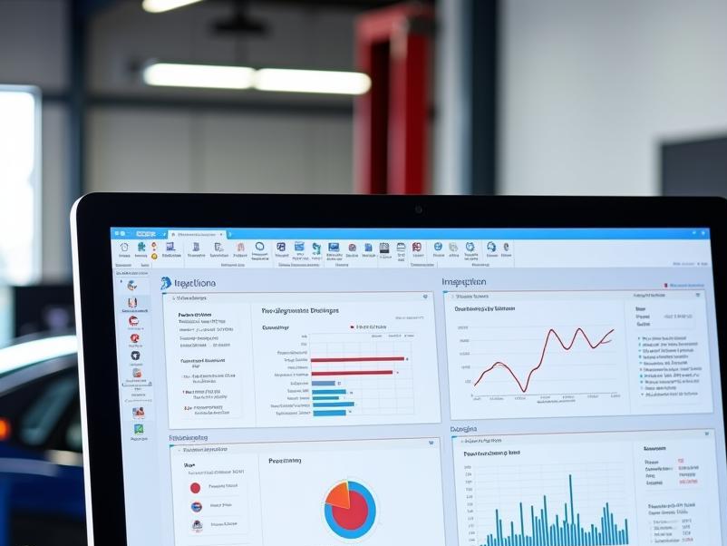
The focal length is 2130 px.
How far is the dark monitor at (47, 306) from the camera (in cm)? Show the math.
Opposite edges: (12, 310), (74, 310)
Physical span: about 22.5 cm
Apparent span = 74 - 12 = 62 px
Depth = focal length * physical span / apparent span = 2130 * 22.5 / 62 = 773.0 cm
